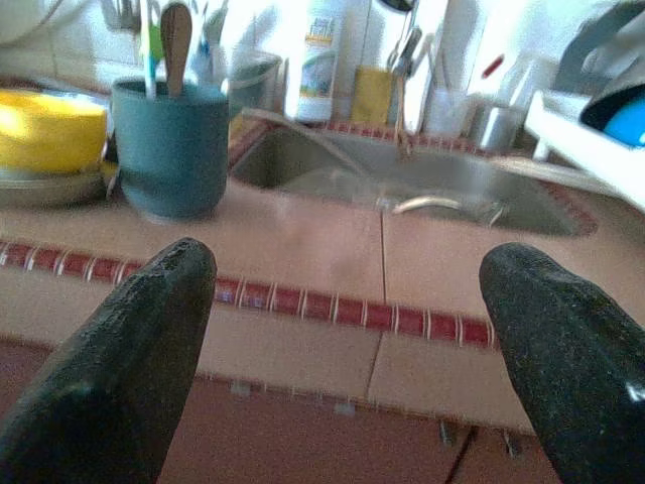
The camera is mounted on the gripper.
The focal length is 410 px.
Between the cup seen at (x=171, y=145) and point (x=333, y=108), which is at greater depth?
point (x=333, y=108)
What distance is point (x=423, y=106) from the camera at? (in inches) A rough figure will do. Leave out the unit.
26
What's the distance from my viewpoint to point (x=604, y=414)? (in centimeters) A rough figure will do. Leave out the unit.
6
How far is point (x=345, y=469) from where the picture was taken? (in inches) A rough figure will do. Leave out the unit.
16
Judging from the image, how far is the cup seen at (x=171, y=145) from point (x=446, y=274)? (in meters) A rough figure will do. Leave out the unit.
0.21
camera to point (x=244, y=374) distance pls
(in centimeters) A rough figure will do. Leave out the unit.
28
